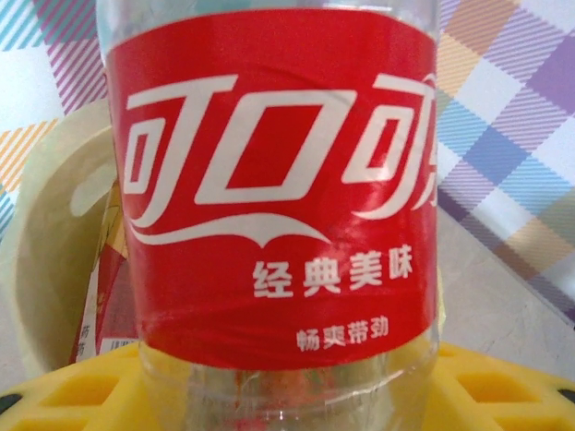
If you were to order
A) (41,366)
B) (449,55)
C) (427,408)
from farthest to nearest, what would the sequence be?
(449,55) > (41,366) > (427,408)

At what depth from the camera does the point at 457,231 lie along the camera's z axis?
720 millimetres

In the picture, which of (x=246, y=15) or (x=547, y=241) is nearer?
(x=246, y=15)

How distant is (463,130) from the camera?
720 mm

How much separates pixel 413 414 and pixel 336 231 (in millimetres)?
40

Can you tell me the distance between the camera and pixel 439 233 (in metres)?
0.71

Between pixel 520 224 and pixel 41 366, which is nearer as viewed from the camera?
pixel 41 366

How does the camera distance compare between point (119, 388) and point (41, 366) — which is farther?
point (41, 366)

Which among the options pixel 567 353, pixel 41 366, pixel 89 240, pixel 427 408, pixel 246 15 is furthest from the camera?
pixel 567 353

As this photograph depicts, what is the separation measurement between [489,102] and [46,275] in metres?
0.73

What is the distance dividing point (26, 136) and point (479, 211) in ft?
2.62

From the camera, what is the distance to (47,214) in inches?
8.11

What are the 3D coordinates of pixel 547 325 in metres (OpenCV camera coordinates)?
(0.459, 0.194, 0.635)

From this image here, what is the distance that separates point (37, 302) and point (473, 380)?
19.1 cm

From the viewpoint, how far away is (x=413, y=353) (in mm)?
63

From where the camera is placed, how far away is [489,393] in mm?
71

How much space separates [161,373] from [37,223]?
180mm

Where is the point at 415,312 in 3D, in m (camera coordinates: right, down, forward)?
(0.022, 0.016, 0.061)

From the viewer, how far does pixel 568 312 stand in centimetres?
71.8

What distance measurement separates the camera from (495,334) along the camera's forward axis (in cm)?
59.3

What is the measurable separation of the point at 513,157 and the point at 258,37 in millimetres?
763

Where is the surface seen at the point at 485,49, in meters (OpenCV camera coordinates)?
(0.348, -0.292, 0.636)

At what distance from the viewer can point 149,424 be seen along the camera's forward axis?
0.07 meters
